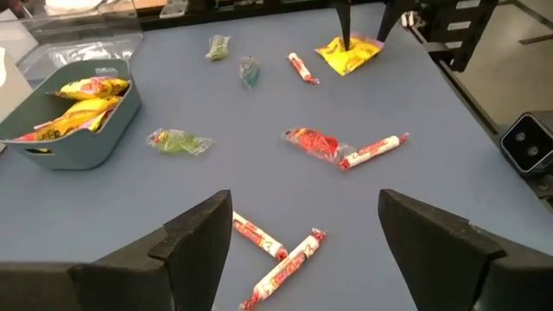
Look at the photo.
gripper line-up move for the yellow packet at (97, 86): left by 23 centimetres, up by 2 centimetres
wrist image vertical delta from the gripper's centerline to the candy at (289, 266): down by 10 centimetres
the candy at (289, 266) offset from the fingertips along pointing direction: 8 centimetres
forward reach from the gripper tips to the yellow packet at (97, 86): 25 centimetres
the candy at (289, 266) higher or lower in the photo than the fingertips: lower
